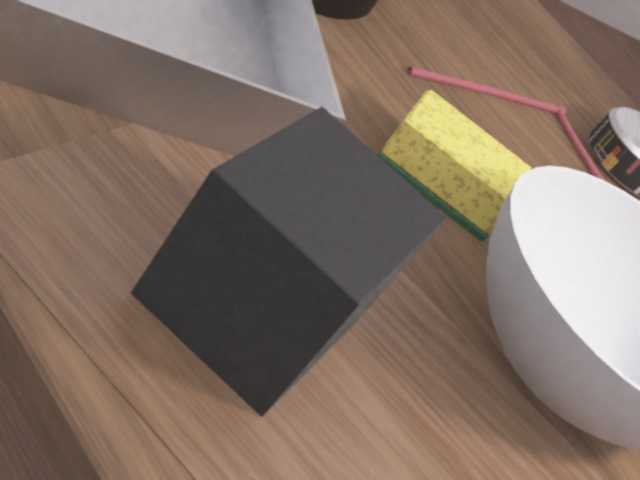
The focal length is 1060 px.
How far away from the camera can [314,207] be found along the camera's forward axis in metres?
0.462

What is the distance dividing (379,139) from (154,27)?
0.167 m

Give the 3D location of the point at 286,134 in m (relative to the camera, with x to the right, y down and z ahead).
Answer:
(-0.015, -0.049, 0.490)

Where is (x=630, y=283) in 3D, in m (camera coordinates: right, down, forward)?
(0.201, 0.028, 0.686)

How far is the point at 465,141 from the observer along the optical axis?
27.26 inches

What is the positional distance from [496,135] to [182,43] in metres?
0.275

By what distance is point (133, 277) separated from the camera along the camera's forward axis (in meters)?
0.499

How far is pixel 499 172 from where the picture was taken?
0.688 m

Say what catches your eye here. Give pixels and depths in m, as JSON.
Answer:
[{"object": "box", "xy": [284, 255], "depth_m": 0.442}]

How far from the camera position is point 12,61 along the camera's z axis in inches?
21.14

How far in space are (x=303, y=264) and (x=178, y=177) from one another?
0.153 meters

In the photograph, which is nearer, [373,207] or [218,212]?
[218,212]

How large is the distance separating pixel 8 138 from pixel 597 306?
1.252ft

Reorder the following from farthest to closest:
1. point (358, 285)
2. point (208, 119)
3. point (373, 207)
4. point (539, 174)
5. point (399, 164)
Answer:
point (399, 164) → point (539, 174) → point (208, 119) → point (373, 207) → point (358, 285)

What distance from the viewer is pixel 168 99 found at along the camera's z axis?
0.571 metres

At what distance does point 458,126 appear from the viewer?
70.2 cm

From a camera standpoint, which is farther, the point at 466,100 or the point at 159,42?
the point at 466,100

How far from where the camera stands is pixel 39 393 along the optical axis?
438mm
